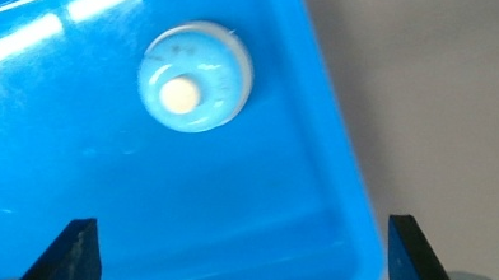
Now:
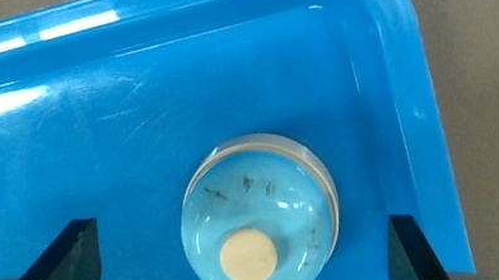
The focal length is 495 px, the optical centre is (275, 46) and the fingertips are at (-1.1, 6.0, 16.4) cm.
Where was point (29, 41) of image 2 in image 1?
out of view
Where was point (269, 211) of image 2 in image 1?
[192, 66]
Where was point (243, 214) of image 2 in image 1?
[175, 69]
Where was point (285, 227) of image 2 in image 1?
[203, 75]
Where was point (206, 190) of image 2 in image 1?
[150, 57]
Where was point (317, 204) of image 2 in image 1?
[225, 60]
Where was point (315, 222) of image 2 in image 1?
[224, 71]
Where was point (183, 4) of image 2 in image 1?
out of view
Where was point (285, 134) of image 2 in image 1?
[207, 19]
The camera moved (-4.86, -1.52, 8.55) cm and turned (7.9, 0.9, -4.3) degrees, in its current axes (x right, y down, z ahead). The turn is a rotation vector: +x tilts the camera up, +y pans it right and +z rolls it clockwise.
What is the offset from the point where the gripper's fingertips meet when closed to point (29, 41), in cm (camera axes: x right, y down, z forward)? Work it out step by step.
Match in image 1: out of view, so can't triangulate
Depth ≈ 18.2 cm
Right of the camera = (x - centre x) × depth / focal length = (29 - 275) × 18.2 / 495 = -9.0 cm
Down from the camera = (y - centre y) × depth / focal length = (41 - 46) × 18.2 / 495 = -0.2 cm
Offset = (right, down, depth) - fingertips = (-9.0, -0.2, 18.2) - (-1.1, 6.0, 16.4) = (-7.9, -6.2, 1.8) cm
Between the fingers? no
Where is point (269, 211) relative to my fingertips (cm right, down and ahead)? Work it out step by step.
Match in image 1: (192, 66)
Lens distortion: small
With the camera's turn undone = (192, 66) rotated by (-7.9, -0.9, 4.3) degrees = (179, 129)
Disparity in x = 179 - 269 = -90 px
Pixels from centre = 179 - 275 = -96 px
Depth = (focal length × move right - pixels from centre × move ahead) / disparity = (495 × (-4.86) - (-96) × 8.55) / (-90) = (-2405.7 - (-820.8)) / (-90) = -1584.9 / (-90) = 17.6 cm
Right of the camera = (x - centre x) × depth / focal length = (269 - 275) × 17.6 / 495 = -0.2 cm
Down from the camera = (y - centre y) × depth / focal length = (211 - 46) × 17.6 / 495 = 5.9 cm
Offset = (right, down, depth) - fingertips = (-0.2, 5.9, 17.6) - (-1.1, 6.0, 16.4) = (0.9, -0.1, 1.2) cm
Between the fingers? maybe
